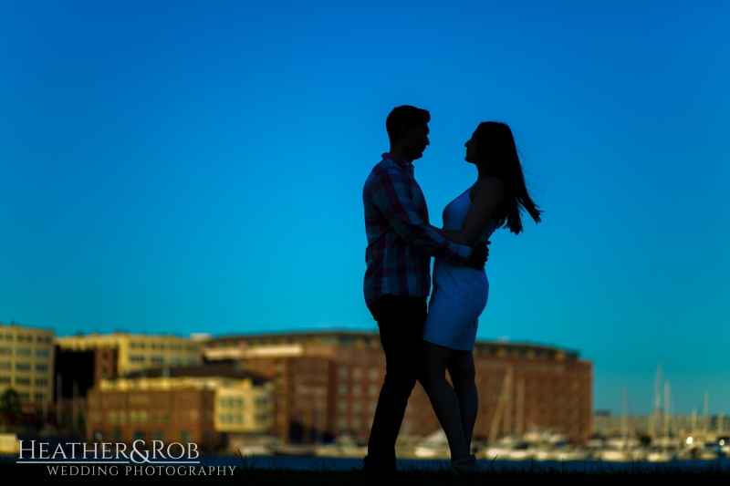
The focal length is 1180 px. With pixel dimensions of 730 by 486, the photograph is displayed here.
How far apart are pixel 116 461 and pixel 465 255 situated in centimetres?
245

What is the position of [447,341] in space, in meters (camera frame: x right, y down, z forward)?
(0.50, 0.60, 7.18)

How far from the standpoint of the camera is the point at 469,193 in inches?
290

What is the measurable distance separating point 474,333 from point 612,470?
1276 millimetres

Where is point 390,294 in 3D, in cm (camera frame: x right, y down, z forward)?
(15, 31, 708)

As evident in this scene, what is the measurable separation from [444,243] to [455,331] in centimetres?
57

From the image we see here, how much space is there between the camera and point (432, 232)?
7.00 meters

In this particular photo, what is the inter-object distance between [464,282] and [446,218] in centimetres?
47

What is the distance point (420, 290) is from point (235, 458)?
6.69ft

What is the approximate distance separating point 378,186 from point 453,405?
4.70ft

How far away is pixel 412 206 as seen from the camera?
7176 millimetres

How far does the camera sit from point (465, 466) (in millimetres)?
7113

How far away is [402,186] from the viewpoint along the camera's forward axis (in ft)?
23.5

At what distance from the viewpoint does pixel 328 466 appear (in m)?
8.42

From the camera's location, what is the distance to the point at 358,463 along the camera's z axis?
29.7ft

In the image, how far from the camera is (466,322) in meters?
7.20

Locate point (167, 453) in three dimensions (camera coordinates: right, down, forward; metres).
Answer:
(-1.39, 1.48, 8.27)

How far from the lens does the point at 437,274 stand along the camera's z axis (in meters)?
7.27
